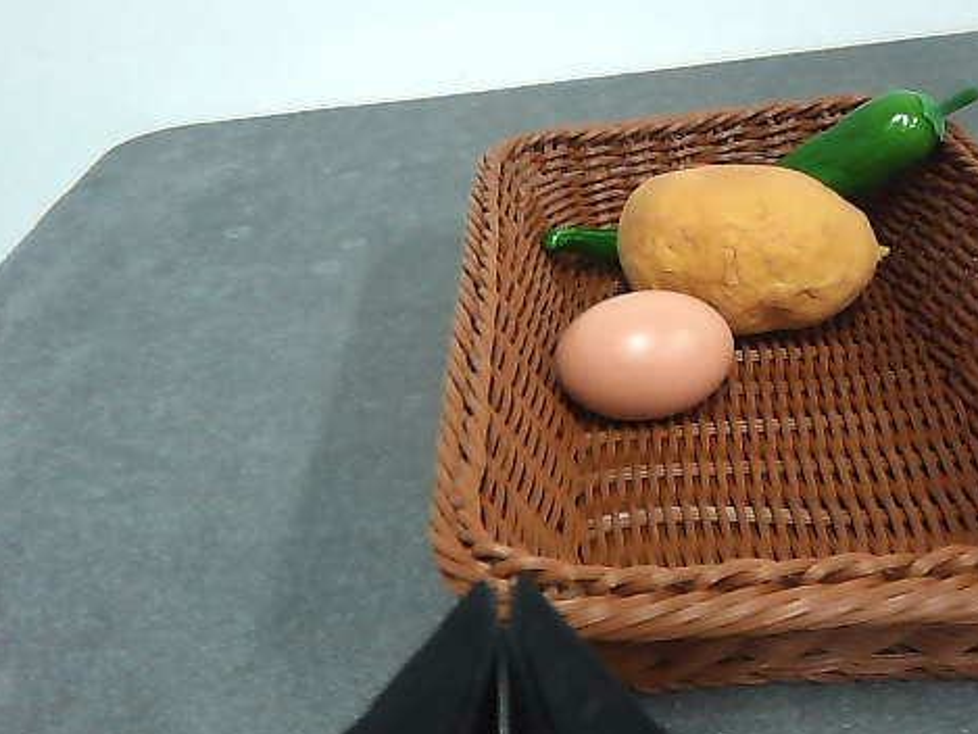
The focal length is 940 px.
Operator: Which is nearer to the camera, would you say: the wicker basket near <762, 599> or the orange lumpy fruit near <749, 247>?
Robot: The wicker basket.
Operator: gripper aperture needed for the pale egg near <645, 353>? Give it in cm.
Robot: 4.3 cm.
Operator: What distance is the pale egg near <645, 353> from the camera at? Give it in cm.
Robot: 30.6 cm.
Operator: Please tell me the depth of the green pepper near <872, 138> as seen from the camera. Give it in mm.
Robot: 367 mm.
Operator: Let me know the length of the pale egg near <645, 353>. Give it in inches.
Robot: 2.3 in.
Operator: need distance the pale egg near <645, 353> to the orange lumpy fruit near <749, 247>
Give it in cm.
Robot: 5.8 cm.
